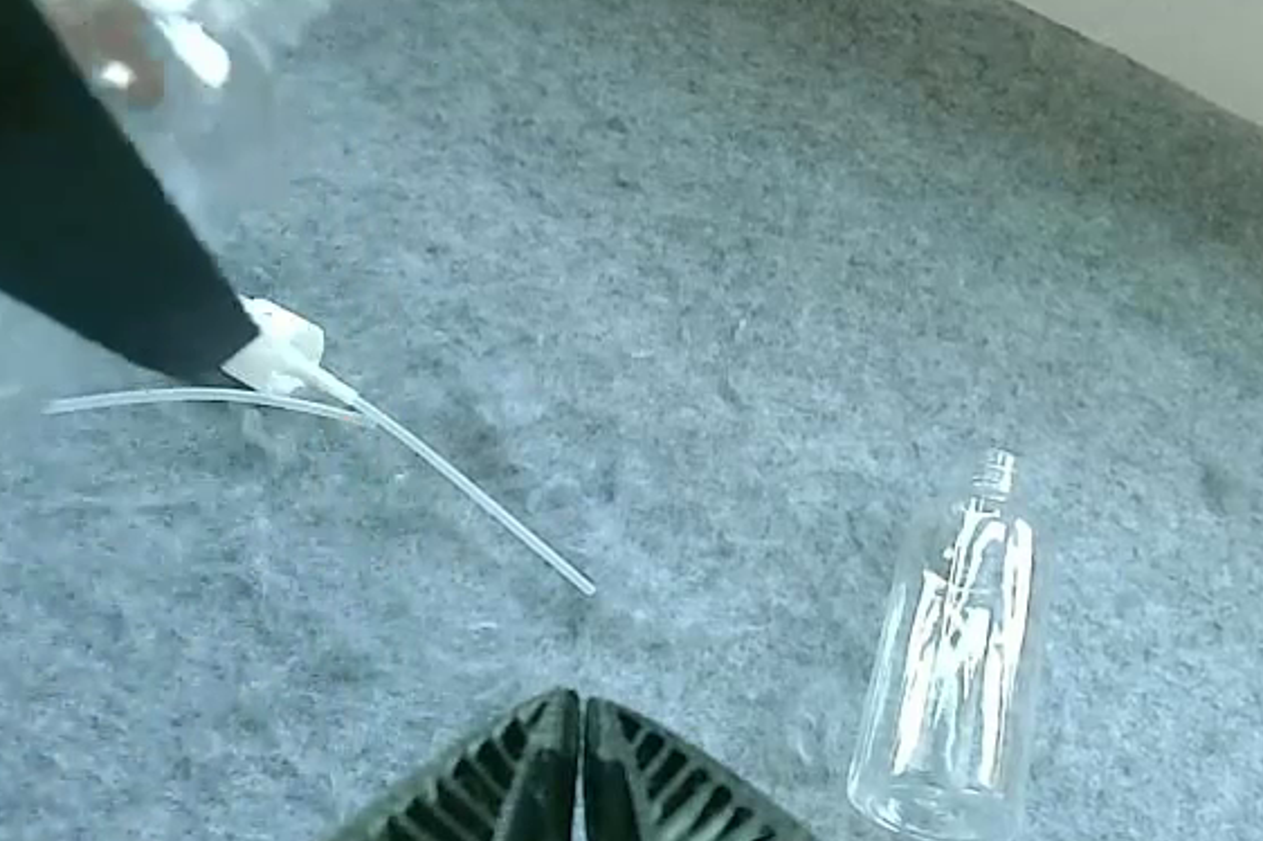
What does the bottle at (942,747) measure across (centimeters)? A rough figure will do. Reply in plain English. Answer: From the image, the width of the bottle at (942,747) is estimated at 5 centimeters.
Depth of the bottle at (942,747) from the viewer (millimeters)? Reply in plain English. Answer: The distance from the camera to the bottle at (942,747) is 276 millimeters.
